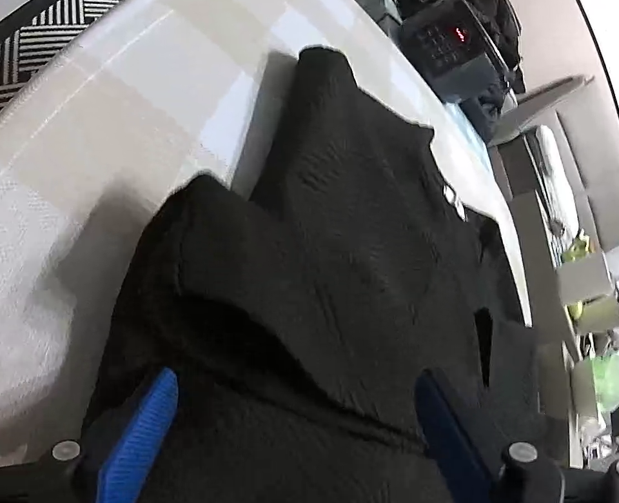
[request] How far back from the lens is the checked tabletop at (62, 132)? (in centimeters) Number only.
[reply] 14.1
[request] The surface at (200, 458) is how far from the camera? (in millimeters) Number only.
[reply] 135
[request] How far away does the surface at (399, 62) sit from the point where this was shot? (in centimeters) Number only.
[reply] 55.6
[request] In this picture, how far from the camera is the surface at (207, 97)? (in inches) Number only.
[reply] 8.6
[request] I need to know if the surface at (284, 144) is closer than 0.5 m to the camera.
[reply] Yes
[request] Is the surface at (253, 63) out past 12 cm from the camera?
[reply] Yes
